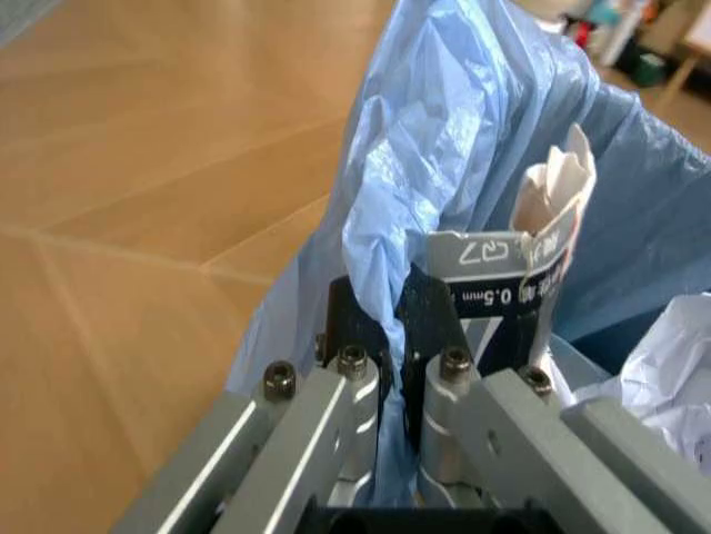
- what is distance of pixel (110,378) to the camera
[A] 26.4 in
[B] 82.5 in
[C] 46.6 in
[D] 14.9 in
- [D]
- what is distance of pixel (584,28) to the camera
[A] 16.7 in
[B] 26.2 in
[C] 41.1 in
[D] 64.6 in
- [D]
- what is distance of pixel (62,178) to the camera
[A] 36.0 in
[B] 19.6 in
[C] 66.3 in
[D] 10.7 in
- [B]
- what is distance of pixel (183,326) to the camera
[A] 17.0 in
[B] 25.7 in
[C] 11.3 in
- [A]
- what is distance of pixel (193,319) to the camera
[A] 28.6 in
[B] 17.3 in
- [B]
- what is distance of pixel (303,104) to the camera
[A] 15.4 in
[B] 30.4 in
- [B]
